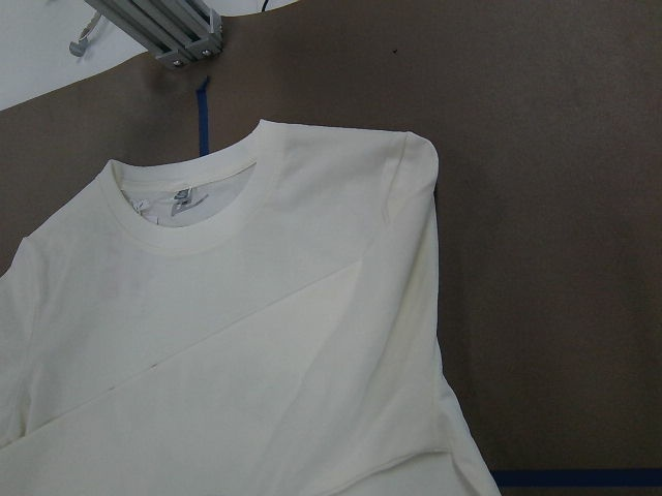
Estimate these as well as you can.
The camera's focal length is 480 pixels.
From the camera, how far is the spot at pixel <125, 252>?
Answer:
45.4cm
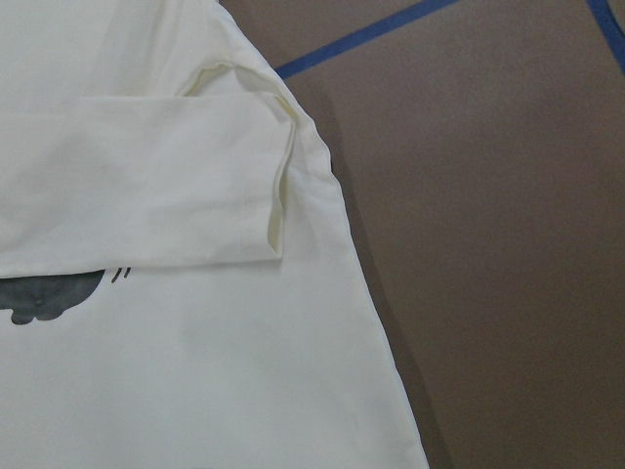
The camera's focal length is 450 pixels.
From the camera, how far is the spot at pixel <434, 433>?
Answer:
23.2cm
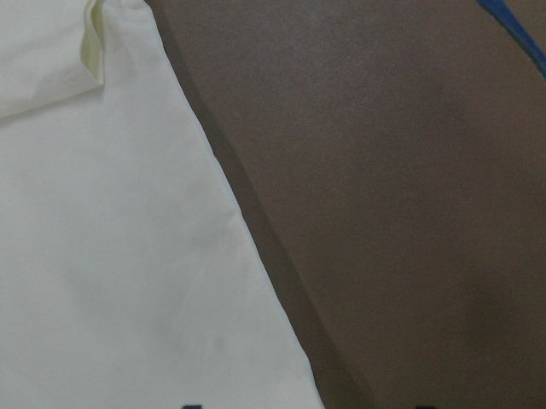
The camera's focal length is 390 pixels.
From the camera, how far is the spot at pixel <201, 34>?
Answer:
23.7cm
